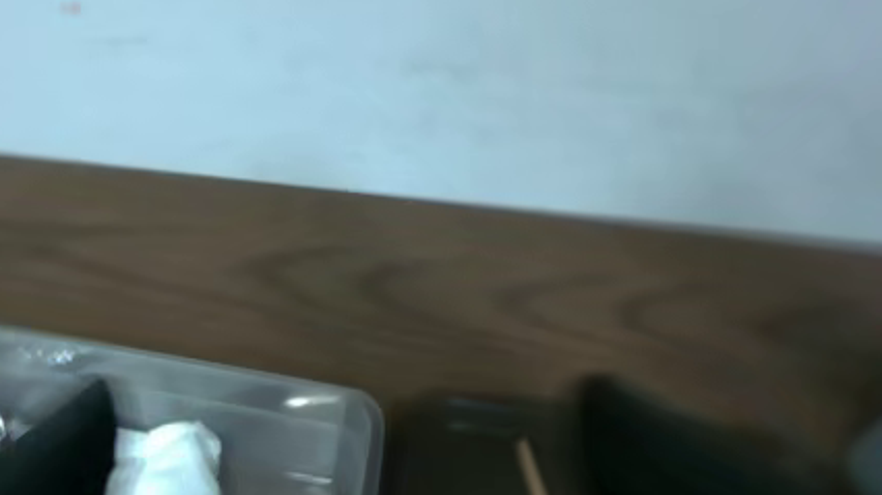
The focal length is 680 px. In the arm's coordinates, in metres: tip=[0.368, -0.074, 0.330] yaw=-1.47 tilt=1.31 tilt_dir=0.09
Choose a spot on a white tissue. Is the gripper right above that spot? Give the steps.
White tissue: at (164, 491)
Where the gripper would land: below the image
Error right in the image ≈ -0.089 m
Error up in the image ≈ 0.118 m
Image right, in the arm's axes = (cos(yaw), sin(yaw)) = (cos(-1.47), sin(-1.47)) = (0.101, -0.995)
Image up, in the arm's axes = (-sin(yaw), cos(yaw)) = (0.995, 0.101)
Move = error right · image right + error up · image up = -0.089 · (0.101, -0.995) + 0.118 · (0.995, 0.101) = (0.108, 0.100) m
Goal = tip + move = (0.368, -0.074) + (0.108, 0.100) = (0.476, 0.026) m
Length of the move = √(0.108² + 0.100²) = 0.147 m
Lined up (within 0.02 m)? 0.147 ≥ 0.02, so no
